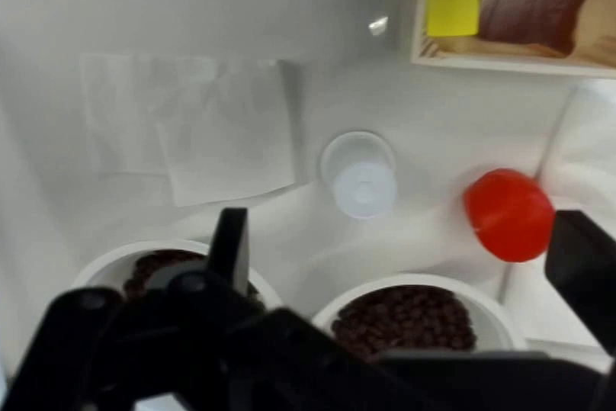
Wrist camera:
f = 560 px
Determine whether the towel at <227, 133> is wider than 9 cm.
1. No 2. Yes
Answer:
2
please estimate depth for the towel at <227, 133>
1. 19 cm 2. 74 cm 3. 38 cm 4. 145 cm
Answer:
3
